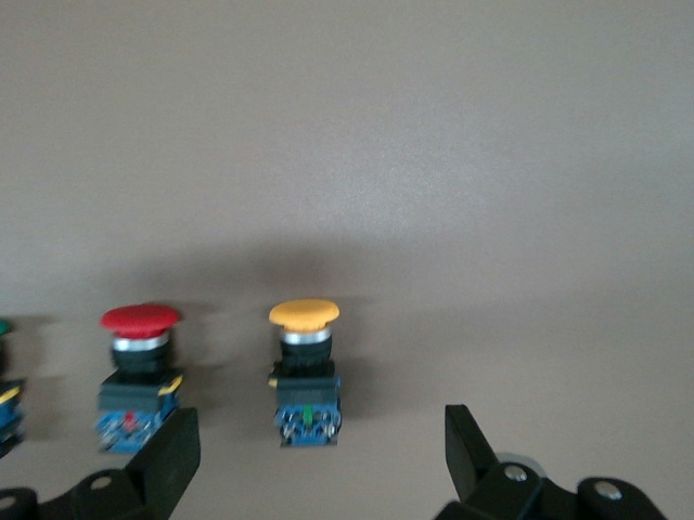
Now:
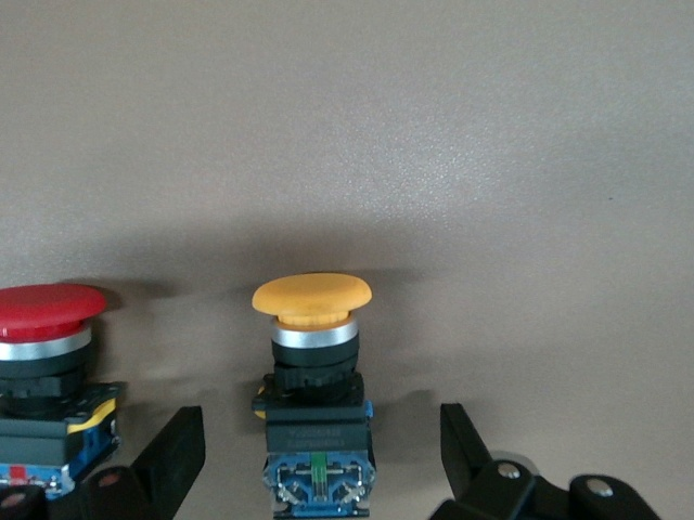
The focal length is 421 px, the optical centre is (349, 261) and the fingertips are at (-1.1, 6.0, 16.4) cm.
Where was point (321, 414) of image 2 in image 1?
[309, 382]
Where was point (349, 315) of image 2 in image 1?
[326, 325]
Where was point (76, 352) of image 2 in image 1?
[161, 347]
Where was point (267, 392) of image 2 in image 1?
[276, 371]
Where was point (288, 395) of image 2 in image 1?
[290, 372]
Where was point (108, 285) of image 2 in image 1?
[176, 304]
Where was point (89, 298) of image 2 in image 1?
[168, 313]
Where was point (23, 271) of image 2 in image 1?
[123, 291]
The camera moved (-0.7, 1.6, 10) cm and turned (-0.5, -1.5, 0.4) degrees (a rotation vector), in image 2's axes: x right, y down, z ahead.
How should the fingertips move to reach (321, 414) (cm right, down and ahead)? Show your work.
Match in image 1: (309, 382)
Lens distortion: small
Corrected for the turn = (309, 382) rotated by (0.5, 1.5, -0.4) degrees = (321, 378)
Shift in y = 378 − 414 = -36 px
Pixels from centre = 378 − 261 = 117 px
Depth = (focal length × move down − pixels from centre × move ahead) / shift = (421 × 1.6 − 117 × 10) / (-36) = (673.6 − 1170) / (-36) = -496.4 / (-36) = 13.8 cm
Right of the camera = (x − centre x) × depth / focal length = (321 − 349) × 13.8 / 421 = -0.9 cm
Down from the camera = (y − centre y) × depth / focal length = (414 − 261) × 13.8 / 421 = 5.0 cm
Offset = (right, down, depth) − fingertips = (-0.9, 5.0, 13.8) − (-1.1, 6.0, 16.4) = (0.2, -1.0, -2.6) cm
Between the fingers? maybe
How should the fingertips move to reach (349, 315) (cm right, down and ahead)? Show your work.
Match in image 1: (326, 325)
Lens distortion: small
Corrected for the turn = (326, 325) rotated by (0.5, 1.5, -0.4) degrees = (337, 321)
Shift in x = 337 − 349 = -12 px
Pixels from centre = 337 − 349 = -12 px
Depth = (focal length × move right − pixels from centre × move ahead) / shift = (421 × (-0.7) − (-12) × 10) / (-12) = (-294.7 − (-120)) / (-12) = -174.7 / (-12) = 14.6 cm
Right of the camera = (x − centre x) × depth / focal length = (349 − 349) × 14.6 / 421 = 0.0 cm
Down from the camera = (y − centre y) × depth / focal length = (315 − 261) × 14.6 / 421 = 1.9 cm
Offset = (right, down, depth) − fingertips = (0.0, 1.9, 14.6) − (-1.1, 6.0, 16.4) = (1.1, -4.1, -1.8) cm
Between the fingers? no
